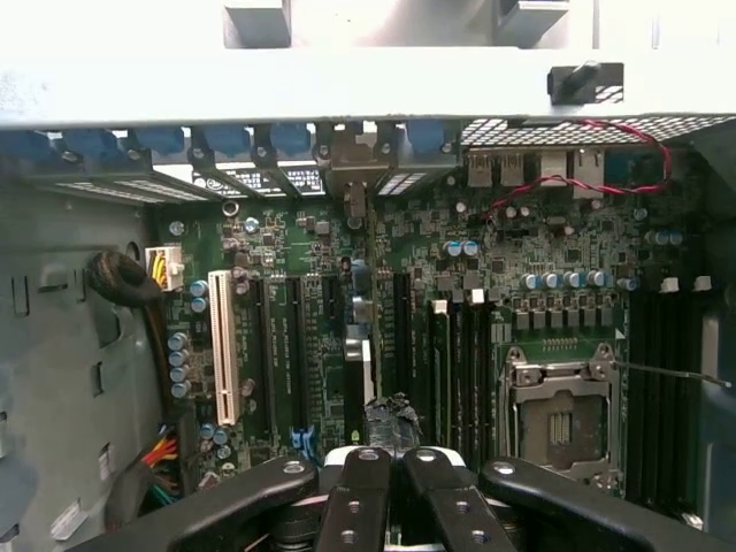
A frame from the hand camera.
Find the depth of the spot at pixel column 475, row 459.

That's 0.270 m.

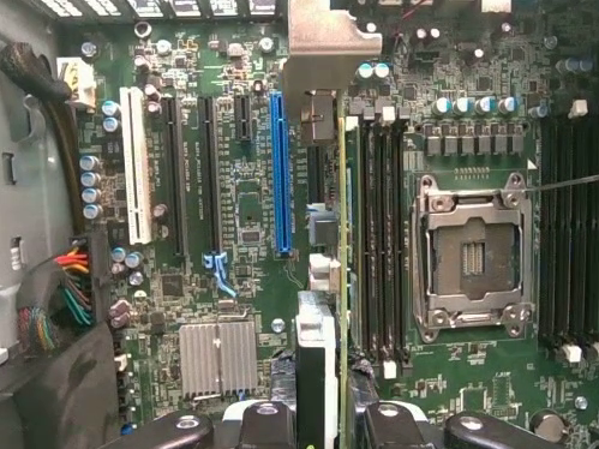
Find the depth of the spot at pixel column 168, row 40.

That's 0.266 m.

